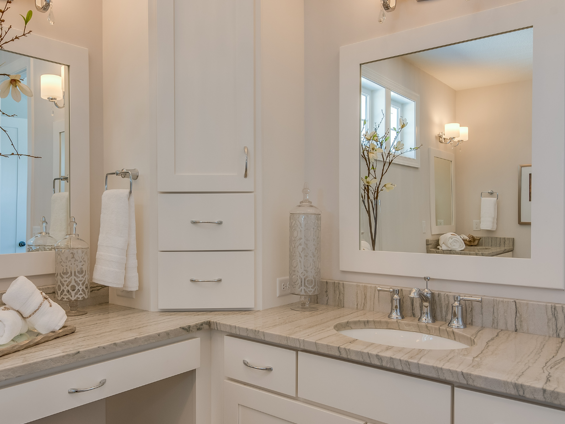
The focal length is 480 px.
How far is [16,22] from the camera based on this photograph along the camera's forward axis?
5.37 ft

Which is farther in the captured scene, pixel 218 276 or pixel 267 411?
pixel 218 276

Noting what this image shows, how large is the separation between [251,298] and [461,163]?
88 cm

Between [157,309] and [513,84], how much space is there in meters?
1.44

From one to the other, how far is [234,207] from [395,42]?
2.84 feet

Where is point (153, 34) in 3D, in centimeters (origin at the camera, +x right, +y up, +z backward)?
(-48, 66, -173)

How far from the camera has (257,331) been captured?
1502 mm

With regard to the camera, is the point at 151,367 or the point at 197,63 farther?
the point at 197,63

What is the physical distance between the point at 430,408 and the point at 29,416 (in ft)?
3.32

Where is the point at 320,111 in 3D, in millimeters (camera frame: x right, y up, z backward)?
(154, 423, -2053)

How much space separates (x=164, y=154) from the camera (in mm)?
1732

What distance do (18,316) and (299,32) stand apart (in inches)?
61.9

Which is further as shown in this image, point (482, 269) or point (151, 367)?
point (482, 269)

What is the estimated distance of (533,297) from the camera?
5.28 ft

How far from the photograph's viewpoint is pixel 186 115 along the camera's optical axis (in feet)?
5.79

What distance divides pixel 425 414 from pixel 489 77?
1.09 metres

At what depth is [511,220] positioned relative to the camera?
1638 millimetres

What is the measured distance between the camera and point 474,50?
1718 millimetres

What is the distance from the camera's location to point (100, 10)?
1946mm

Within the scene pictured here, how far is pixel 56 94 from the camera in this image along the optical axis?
1755mm

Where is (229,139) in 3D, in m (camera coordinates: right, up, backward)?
(-0.21, 0.27, -1.80)
